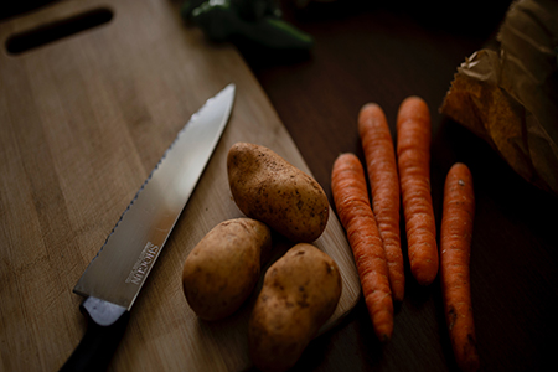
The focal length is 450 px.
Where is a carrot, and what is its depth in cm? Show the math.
Location: (383, 190)
Endpoints: (371, 103), (401, 299)
Span in the image = sqrt((401 - 371)^2 + (299 - 103)^2) = 198 px
Real span ≈ 16.5 cm
Distance from the camera = focal length * real span / span in the image = 450 * 16.5 / 198 = 37.5 cm
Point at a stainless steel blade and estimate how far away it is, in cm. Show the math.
Location: (155, 208)
Endpoints: (98, 298), (232, 84)
Span in the image = sqrt((232 - 98)^2 + (298 - 84)^2) = 252 px
Real span ≈ 18.7 cm
Distance from the camera = focal length * real span / span in the image = 450 * 18.7 / 252 = 33.4 cm
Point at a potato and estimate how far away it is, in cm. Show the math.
Location: (277, 192)
Endpoints: (228, 153), (323, 231)
Span in the image = sqrt((323 - 228)^2 + (231 - 153)^2) = 123 px
Real span ≈ 8.3 cm
Distance from the camera = focal length * real span / span in the image = 450 * 8.3 / 123 = 30.4 cm
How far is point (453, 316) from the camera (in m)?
0.311
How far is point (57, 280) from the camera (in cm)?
33.0
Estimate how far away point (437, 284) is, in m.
0.337
